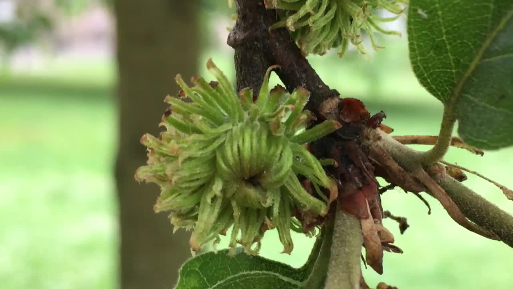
### How far does the bristly acorn cup @ (236, 161) lie from the point of view of this shot? Write numbers in words.
one hundred seven millimetres

### I'd like the distance from the camera to the point at (171, 160). Write numbers in words.
one hundred eleven millimetres

### Depth of the point at (208, 92) from the viewer? Write numbers in words.
one hundred nine millimetres

### Give me the range from the camera to the point at (330, 21). Write numbers in words.
one hundred twenty millimetres

### The point at (208, 92) is how far from the bristly acorn cup @ (236, 161)? Write numbers in words.
nine millimetres

### the camera and the point at (273, 126) less than 200 millimetres apart? Write 1 for yes and 0 for no.
1

